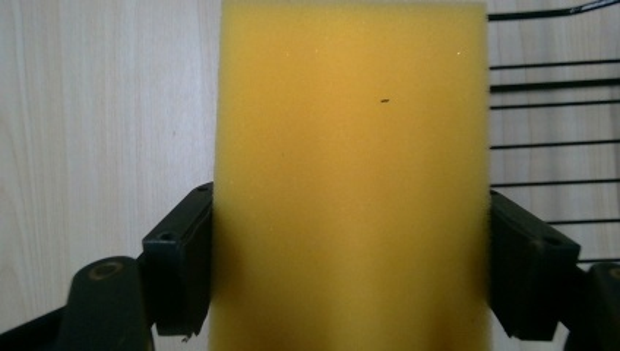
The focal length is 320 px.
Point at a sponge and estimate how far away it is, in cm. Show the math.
Location: (351, 182)
Edge pixels: (215, 175), (487, 175)
Size in pixels = 487 - 215 = 272 px
Actual size ≈ 6.9 cm
Depth = focal length × actual size / size in pixels = 320 × 6.9 / 272 = 8.1 cm
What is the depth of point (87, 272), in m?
0.06
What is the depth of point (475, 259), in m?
0.08
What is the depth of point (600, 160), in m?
0.17
